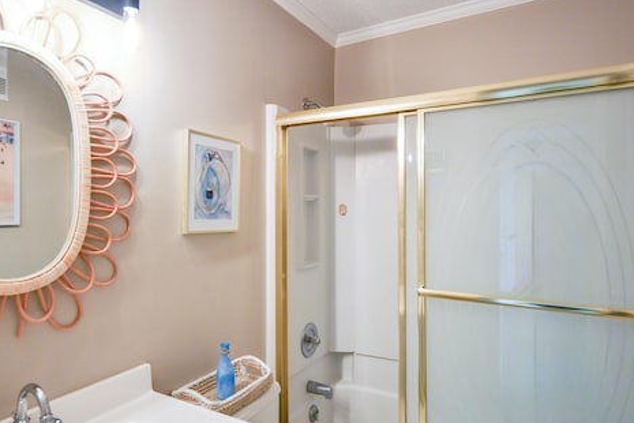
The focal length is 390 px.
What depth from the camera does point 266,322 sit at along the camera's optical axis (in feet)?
6.12

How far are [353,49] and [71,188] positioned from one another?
197cm

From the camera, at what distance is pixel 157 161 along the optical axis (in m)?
1.32

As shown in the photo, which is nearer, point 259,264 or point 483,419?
point 483,419

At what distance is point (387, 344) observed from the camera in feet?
7.44

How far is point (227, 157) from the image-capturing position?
64.1 inches

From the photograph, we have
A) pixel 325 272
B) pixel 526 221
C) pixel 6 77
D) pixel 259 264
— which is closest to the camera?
pixel 6 77

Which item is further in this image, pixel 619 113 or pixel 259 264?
pixel 259 264

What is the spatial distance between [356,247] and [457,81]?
3.54 ft

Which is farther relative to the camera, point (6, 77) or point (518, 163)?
point (518, 163)

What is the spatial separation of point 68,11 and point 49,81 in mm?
212

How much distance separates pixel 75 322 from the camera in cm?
105

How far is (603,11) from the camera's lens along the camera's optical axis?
2.00m

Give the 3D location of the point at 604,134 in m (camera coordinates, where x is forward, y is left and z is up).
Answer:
(1.40, -0.95, 0.25)

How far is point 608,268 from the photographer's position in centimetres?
137

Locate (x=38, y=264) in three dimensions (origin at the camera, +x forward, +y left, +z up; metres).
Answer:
(0.96, 0.72, -0.14)

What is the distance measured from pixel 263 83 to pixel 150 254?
1011 millimetres

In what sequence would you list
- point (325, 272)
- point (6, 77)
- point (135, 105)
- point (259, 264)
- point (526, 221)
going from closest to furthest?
point (6, 77), point (135, 105), point (526, 221), point (259, 264), point (325, 272)

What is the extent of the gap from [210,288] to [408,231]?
86 cm

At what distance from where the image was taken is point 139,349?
1225mm

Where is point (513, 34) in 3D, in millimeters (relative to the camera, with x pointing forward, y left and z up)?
(2159, -995, 893)

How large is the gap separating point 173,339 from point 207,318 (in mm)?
178

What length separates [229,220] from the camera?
5.33 ft
